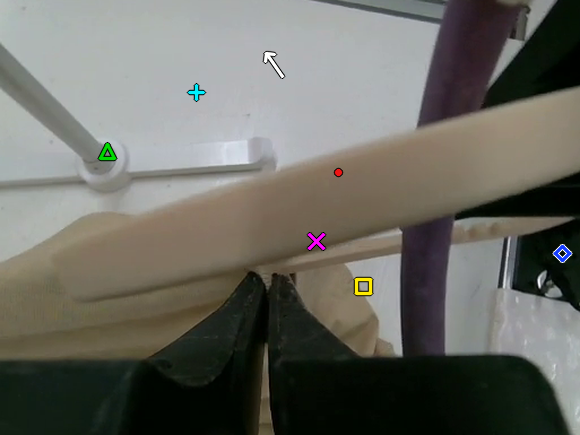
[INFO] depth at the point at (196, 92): 53.6cm
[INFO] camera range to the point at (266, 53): 55.2cm
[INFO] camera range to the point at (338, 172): 8.9cm
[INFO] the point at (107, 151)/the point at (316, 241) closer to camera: the point at (316, 241)
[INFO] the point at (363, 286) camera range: 46.5cm
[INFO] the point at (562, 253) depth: 46.8cm
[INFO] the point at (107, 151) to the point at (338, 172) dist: 43.7cm
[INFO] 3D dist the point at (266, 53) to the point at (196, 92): 9.9cm
